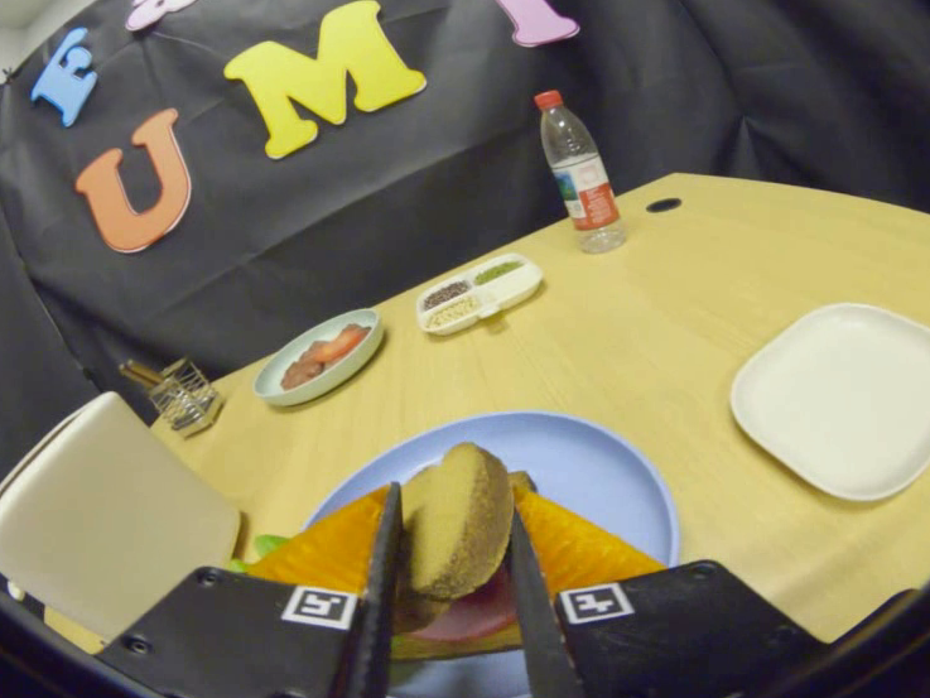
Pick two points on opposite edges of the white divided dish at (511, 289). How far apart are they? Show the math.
Real size ≈ 17.2 cm
Opposite edges: (418, 320), (538, 267)
Size in the image = √((538 − 418)² + (320 − 267)²) = 131 px
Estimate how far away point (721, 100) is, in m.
0.70
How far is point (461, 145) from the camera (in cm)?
74.8
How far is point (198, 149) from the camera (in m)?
0.67
